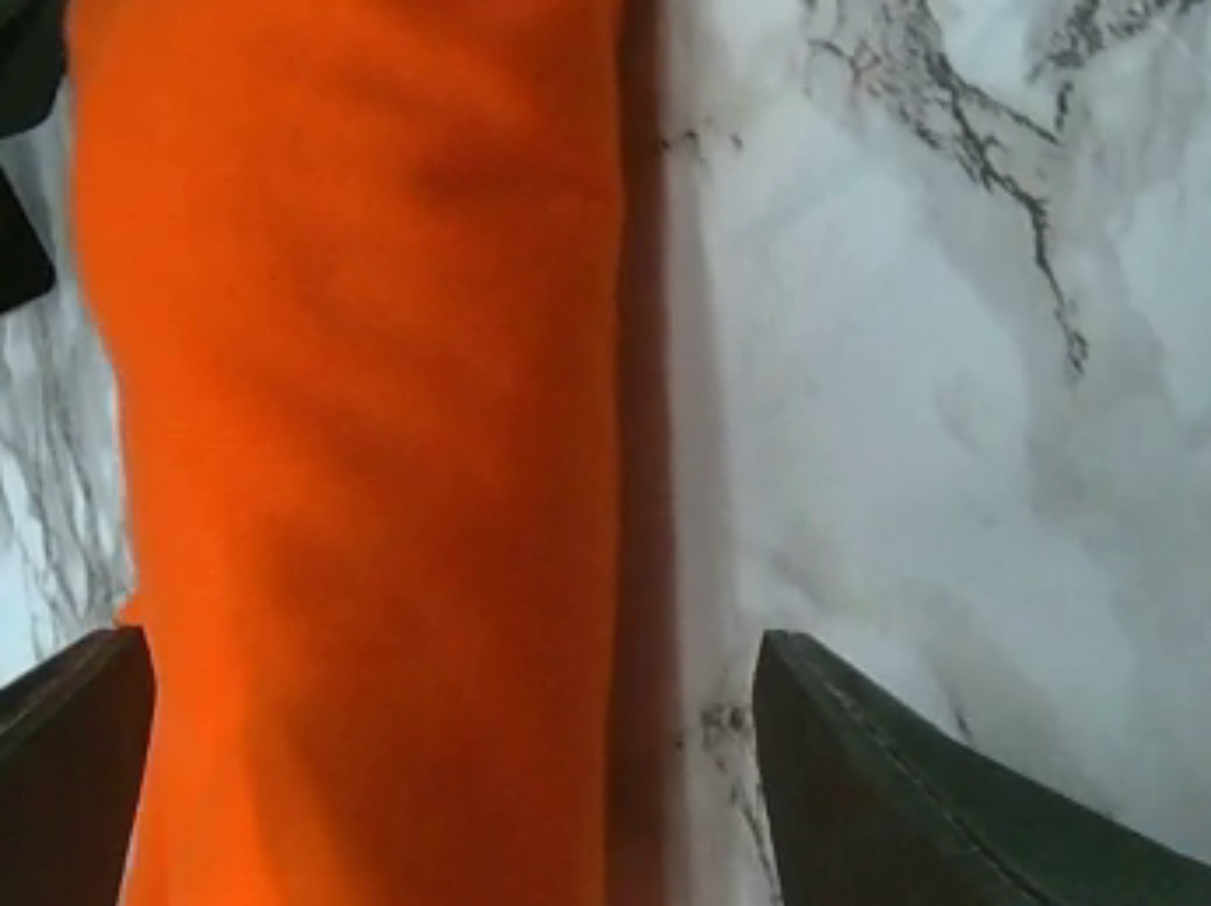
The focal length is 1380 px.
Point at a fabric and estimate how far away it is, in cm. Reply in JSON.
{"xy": [344, 89], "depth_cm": 16.0}
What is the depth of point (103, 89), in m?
0.179
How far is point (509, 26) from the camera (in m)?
0.159
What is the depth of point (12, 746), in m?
0.109
